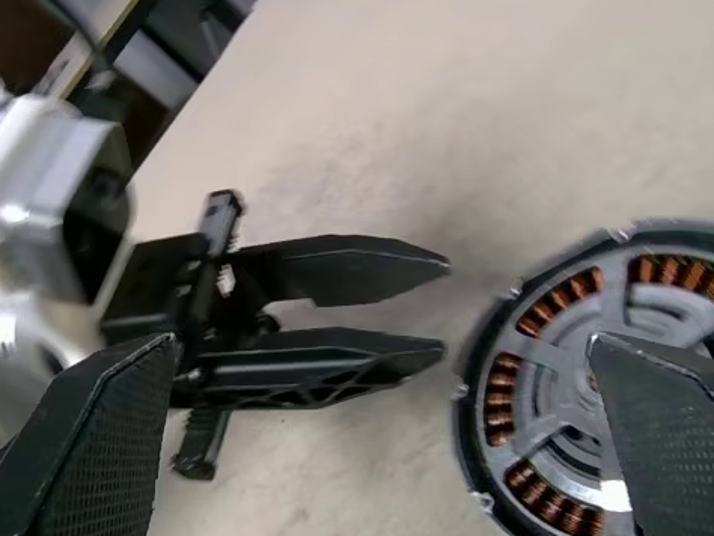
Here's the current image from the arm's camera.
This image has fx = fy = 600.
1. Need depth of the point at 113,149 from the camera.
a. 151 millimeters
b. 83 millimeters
a
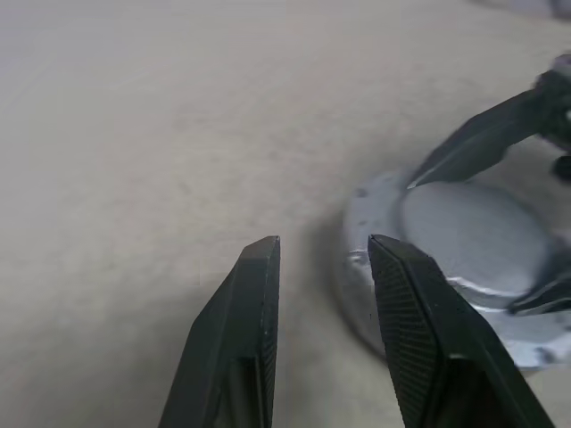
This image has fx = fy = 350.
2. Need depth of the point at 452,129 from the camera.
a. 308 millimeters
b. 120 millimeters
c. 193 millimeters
c
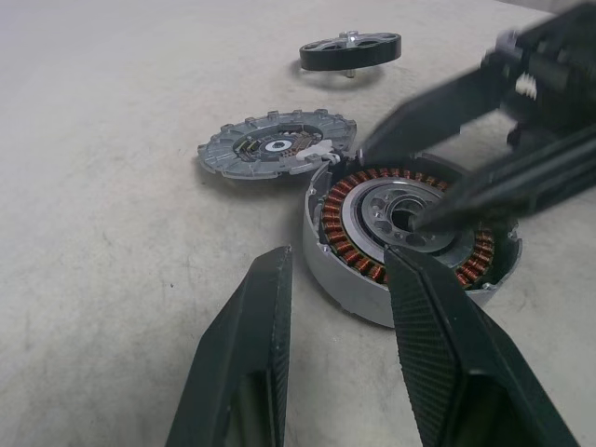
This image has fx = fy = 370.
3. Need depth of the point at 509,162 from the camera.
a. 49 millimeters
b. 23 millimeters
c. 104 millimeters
c
